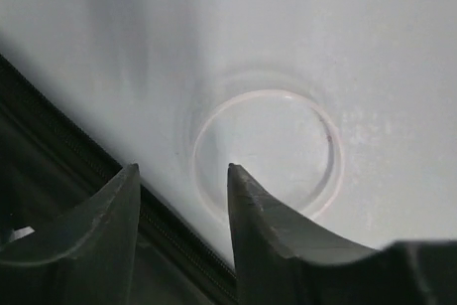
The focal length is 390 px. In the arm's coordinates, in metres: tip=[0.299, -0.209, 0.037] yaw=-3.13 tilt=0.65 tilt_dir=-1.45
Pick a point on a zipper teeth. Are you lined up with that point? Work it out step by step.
Zipper teeth: at (4, 67)
Going straight down, the gripper lands at: (189, 152)
Offset right in the picture ~ -0.082 m
Offset up in the picture ~ 0.040 m
Picture right, in the arm's axes = (cos(yaw), sin(yaw)) = (cos(-3.13), sin(-3.13)) = (-1.000, -0.012)
Picture up, in the arm's axes = (-sin(yaw), cos(yaw)) = (0.012, -1.000)
Move = offset right * picture right + offset up * picture up = -0.082 * (-1.000, -0.012) + 0.040 * (0.012, -1.000) = (0.082, -0.039) m
Goal = tip + move = (0.299, -0.209) + (0.082, -0.039) = (0.381, -0.248) m
Distance to move = sqrt(0.082**2 + (-0.039)**2) = 0.091 m
Lined up (within 0.02 m)? 0.091 >= 0.02, so no
